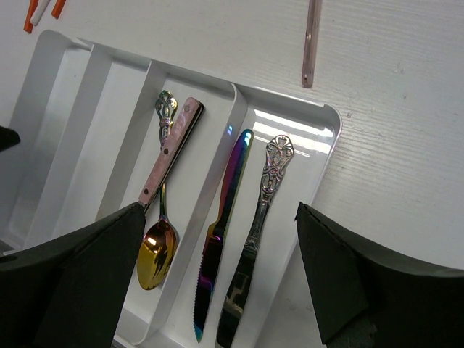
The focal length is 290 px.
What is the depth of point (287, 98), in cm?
24.0
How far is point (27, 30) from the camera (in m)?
0.382
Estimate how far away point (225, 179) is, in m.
0.283
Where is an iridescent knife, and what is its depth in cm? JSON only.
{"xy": [239, 156], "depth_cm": 27.9}
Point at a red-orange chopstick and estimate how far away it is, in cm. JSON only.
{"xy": [27, 19], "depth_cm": 38.2}
